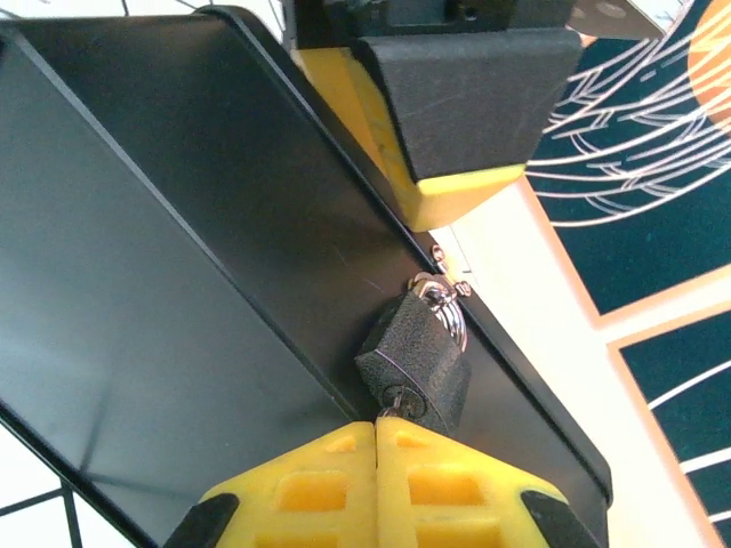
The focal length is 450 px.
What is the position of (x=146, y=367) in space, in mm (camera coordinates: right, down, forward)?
(-62, 25, 127)

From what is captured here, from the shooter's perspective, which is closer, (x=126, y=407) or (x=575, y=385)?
(x=126, y=407)

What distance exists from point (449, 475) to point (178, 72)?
111 mm

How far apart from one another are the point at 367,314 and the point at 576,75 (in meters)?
0.584

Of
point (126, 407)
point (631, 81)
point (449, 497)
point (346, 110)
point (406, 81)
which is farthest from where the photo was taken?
point (631, 81)

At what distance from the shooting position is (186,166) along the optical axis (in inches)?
4.00

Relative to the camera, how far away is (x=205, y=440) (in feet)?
0.443

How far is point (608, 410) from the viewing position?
0.549m

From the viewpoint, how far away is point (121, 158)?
0.298ft

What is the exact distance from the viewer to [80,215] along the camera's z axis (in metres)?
0.104

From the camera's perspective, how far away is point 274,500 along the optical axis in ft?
0.211

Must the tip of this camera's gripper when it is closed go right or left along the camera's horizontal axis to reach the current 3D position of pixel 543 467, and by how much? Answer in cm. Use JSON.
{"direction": "right", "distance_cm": 5.8}

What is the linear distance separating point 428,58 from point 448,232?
522 millimetres

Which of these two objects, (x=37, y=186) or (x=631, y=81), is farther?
(x=631, y=81)

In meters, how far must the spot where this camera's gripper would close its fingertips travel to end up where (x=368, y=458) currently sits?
0.020

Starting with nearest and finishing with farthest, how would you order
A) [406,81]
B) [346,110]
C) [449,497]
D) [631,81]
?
[449,497]
[406,81]
[346,110]
[631,81]

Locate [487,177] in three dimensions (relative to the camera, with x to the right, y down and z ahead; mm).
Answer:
(34, -28, 126)

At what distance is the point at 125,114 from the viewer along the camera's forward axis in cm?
9.6

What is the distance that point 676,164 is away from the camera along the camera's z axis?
0.503m

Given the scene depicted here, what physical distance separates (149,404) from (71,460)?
8.8 centimetres

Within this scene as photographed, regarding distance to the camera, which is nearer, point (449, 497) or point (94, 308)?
point (449, 497)

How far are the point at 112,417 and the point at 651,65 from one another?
62.5 centimetres

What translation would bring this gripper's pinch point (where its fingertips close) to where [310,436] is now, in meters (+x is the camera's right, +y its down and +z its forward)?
(-0.016, 0.005, 0.018)

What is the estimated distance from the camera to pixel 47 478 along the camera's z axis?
0.650ft

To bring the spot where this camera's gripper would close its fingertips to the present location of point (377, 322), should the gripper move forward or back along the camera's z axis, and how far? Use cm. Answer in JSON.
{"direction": "forward", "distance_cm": 2.3}

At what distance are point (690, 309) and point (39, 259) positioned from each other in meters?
0.589

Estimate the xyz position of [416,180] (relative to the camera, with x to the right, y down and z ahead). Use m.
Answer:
(0.014, -0.026, 0.119)
